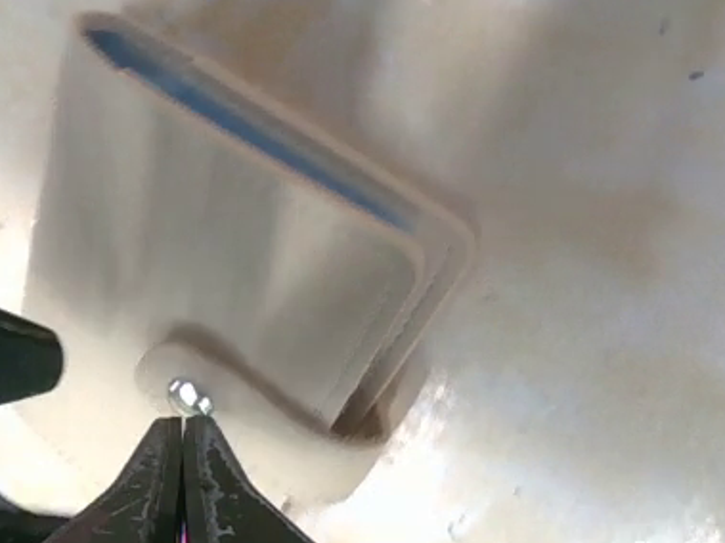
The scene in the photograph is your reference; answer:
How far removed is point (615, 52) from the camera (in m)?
0.12

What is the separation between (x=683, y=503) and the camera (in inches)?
5.74

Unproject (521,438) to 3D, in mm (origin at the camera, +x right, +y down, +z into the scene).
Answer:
(27, 30, 153)

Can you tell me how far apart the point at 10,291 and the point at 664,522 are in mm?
153

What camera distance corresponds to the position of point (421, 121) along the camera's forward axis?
0.437 ft

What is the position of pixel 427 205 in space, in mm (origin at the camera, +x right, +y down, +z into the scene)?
(10, -11, 139)

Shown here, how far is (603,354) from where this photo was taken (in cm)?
13.9

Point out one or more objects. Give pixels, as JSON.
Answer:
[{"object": "small metal clasp", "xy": [184, 396]}]

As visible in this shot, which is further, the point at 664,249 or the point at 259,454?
the point at 259,454

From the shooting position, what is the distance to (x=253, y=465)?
6.18 inches

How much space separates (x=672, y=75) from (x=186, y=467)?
8.2 cm

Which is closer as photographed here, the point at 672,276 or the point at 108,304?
the point at 672,276

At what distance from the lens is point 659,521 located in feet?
0.49

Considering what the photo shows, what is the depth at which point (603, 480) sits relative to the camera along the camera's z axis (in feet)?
0.49

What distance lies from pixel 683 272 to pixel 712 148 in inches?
0.73

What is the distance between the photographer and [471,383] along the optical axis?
15.2cm

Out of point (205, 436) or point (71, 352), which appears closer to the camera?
point (205, 436)

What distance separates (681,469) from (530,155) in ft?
0.19
